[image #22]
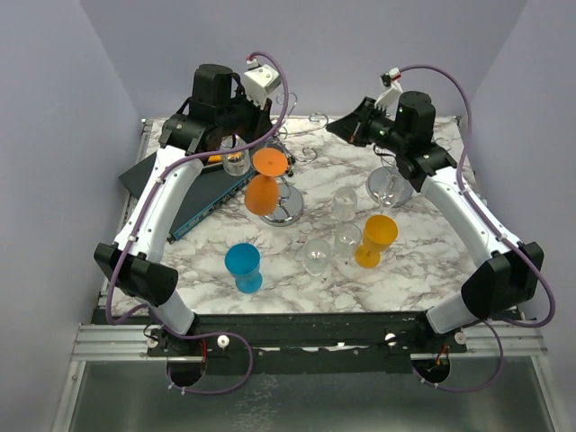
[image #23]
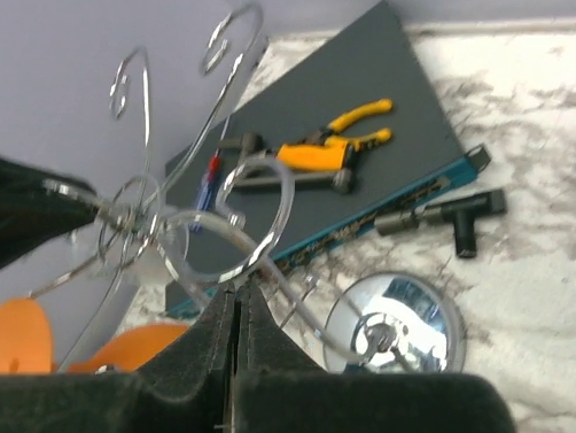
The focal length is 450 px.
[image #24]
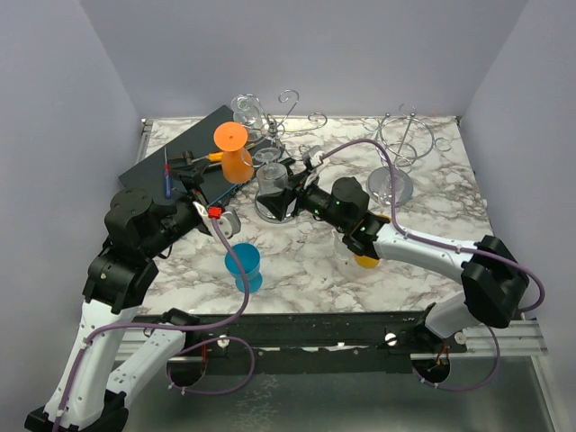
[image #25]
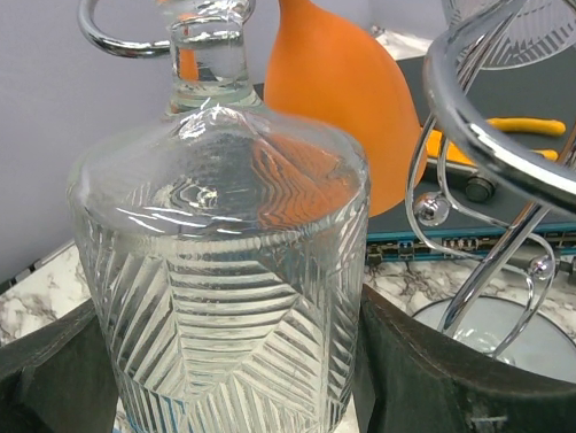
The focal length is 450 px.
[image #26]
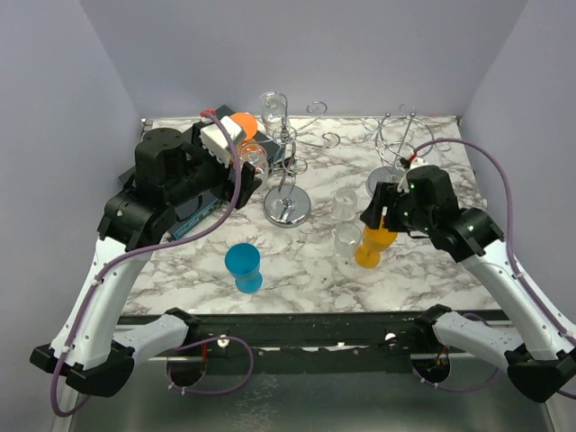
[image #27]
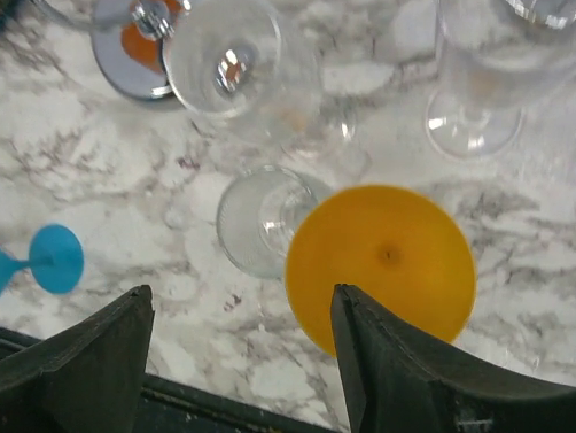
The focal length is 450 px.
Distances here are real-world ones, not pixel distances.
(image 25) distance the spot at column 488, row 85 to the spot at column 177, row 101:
0.503 meters
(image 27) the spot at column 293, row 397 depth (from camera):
0.386 meters
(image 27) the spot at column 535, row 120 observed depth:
0.330 meters
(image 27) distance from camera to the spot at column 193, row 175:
0.410 meters
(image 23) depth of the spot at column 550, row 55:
0.490 meters
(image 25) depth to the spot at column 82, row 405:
0.100 meters
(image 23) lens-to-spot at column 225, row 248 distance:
0.613 meters
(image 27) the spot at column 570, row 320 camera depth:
0.325 meters
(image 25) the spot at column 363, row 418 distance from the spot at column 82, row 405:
0.078 meters
